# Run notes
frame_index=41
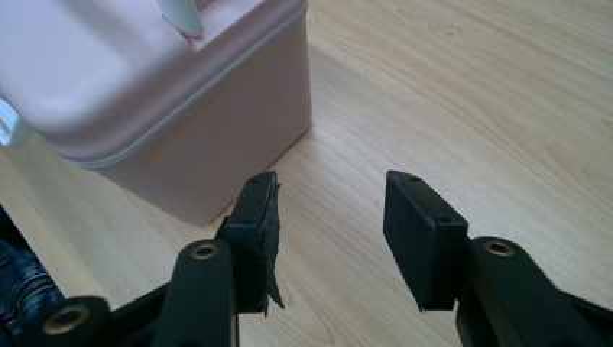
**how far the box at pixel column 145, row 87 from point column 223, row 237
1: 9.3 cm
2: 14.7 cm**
1: 9.3 cm

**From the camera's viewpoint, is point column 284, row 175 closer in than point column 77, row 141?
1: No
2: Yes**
1: No

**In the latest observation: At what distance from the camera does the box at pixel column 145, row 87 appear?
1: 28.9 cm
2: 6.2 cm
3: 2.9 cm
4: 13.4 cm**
4: 13.4 cm

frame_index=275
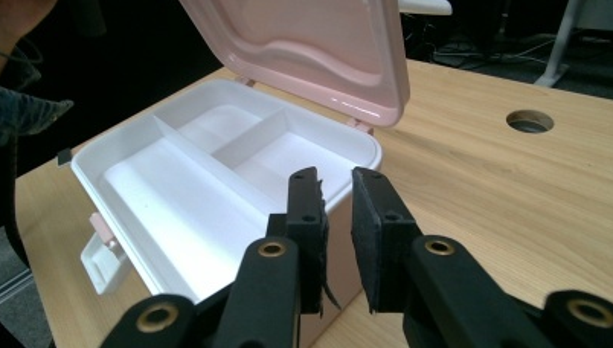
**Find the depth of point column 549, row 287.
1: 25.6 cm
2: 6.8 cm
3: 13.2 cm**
1: 25.6 cm

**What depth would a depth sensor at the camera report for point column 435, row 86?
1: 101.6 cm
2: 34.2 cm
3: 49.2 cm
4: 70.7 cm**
3: 49.2 cm

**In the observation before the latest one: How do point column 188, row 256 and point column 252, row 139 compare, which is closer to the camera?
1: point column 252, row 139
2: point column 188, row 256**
2: point column 188, row 256

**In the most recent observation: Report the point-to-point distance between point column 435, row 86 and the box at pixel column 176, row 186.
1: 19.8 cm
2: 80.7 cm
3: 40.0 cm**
3: 40.0 cm

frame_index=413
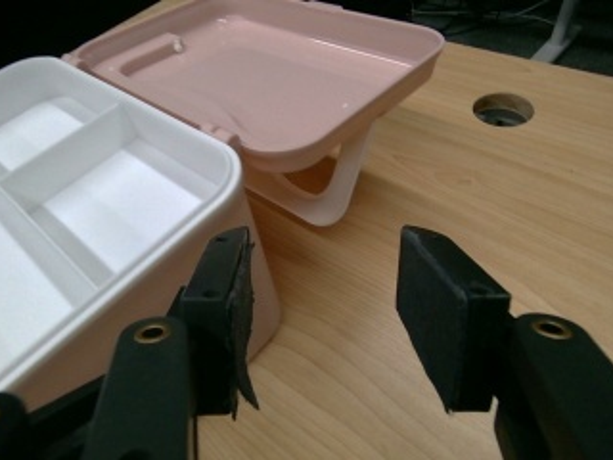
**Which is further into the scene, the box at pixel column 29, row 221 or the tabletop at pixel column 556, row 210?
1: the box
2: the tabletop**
2: the tabletop

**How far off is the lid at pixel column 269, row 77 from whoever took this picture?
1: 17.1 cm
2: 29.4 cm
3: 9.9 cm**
2: 29.4 cm

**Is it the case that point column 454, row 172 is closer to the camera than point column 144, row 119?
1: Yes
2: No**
2: No

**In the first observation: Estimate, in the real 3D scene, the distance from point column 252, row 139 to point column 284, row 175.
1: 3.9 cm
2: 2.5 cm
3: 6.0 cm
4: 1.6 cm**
3: 6.0 cm

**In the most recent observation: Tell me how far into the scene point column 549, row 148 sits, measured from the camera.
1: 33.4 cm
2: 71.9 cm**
1: 33.4 cm

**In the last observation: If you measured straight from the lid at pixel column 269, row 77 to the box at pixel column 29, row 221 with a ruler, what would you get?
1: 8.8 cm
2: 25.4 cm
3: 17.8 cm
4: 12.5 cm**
3: 17.8 cm

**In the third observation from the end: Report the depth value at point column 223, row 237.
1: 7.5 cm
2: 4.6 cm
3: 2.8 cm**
1: 7.5 cm

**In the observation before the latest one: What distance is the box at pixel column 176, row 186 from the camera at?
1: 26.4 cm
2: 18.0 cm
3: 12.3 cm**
1: 26.4 cm

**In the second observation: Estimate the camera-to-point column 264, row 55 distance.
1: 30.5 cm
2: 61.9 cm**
1: 30.5 cm

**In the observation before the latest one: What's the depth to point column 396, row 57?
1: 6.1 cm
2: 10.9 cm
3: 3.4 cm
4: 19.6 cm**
4: 19.6 cm

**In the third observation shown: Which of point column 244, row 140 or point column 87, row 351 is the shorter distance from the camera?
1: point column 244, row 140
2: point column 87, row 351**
2: point column 87, row 351

